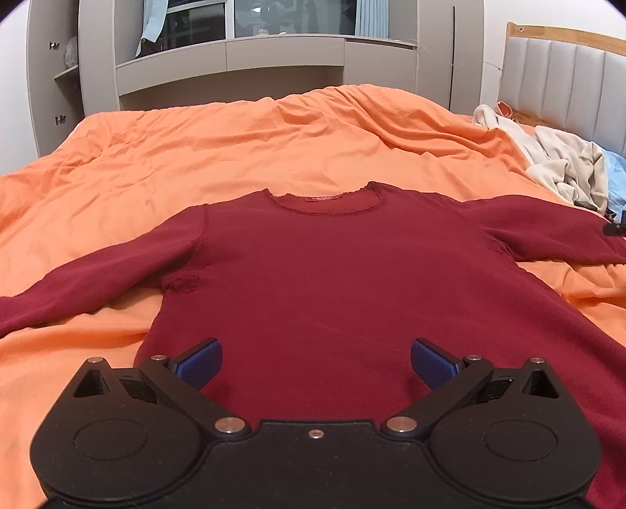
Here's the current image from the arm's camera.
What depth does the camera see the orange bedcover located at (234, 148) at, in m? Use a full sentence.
The orange bedcover located at (234, 148) has a depth from the camera of 0.644m.
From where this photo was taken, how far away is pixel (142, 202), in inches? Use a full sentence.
In this image, the depth of pixel (142, 202) is roughly 17.6in.
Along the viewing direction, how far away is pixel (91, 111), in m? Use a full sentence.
The distance between the lens and pixel (91, 111) is 1.184m.
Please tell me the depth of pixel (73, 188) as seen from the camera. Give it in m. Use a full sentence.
From where the picture was taken, pixel (73, 188) is about 0.521m away.
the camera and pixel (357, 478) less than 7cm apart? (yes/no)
yes
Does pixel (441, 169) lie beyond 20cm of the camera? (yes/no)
yes
